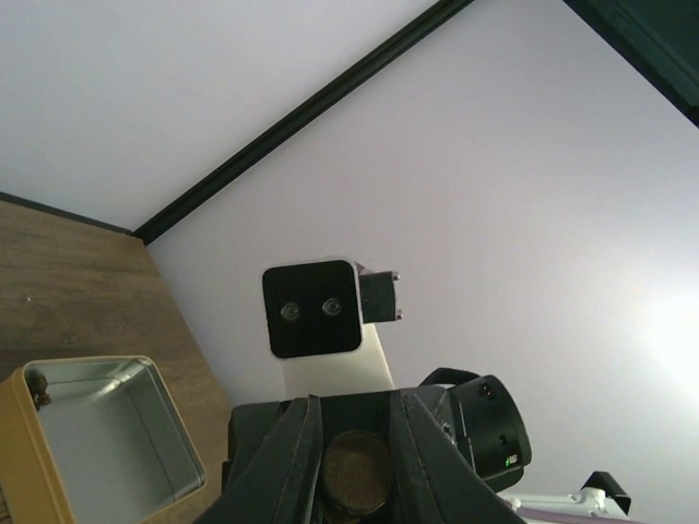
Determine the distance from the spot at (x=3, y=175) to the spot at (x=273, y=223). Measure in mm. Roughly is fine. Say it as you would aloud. Four hundred twenty-eight millimetres.
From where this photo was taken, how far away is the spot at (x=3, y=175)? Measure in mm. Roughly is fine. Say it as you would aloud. Six hundred two millimetres.
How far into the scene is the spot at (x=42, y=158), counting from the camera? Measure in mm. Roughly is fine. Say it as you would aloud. Six hundred fifteen millimetres.
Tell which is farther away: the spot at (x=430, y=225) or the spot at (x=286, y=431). The spot at (x=430, y=225).
